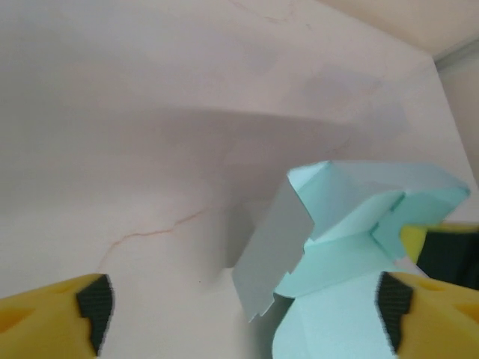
Along the line the hand is pointing, how far ahead of the fingertips does the paper box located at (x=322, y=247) lie?
1. 15.9 centimetres
2. 7.5 centimetres
1.
Where's the paper box relative to the claw, left or right?
1. left
2. right
2.
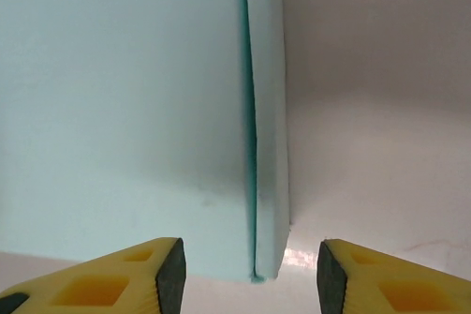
Along the line the hand is pointing, how far ahead of the fingertips does the box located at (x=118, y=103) lie?
1. 4.8 centimetres
2. 2.9 centimetres
1.
Where's the box relative to the claw, left or right?
1. right
2. left
2.
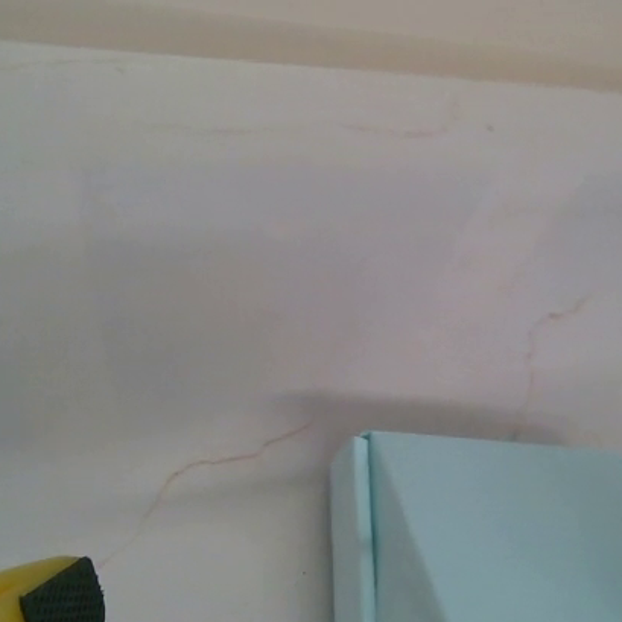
Along the line the hand is pointing, how far ahead of the fingertips does the paper box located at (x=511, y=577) lie?
1. 4.9 centimetres
2. 9.3 centimetres
2.
Where's the paper box relative to the claw, left or right?
1. left
2. right
2.
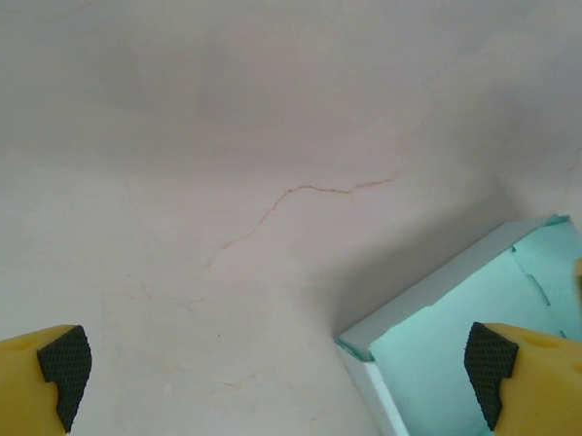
Along the line the hand is pointing, how far ahead of the fingertips does the paper box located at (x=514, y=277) lie?
1. 2.5 centimetres
2. 14.1 centimetres
3. 7.9 centimetres
4. 4.5 centimetres
2.
Where's the paper box relative to the claw, left or right?
1. left
2. right
2.
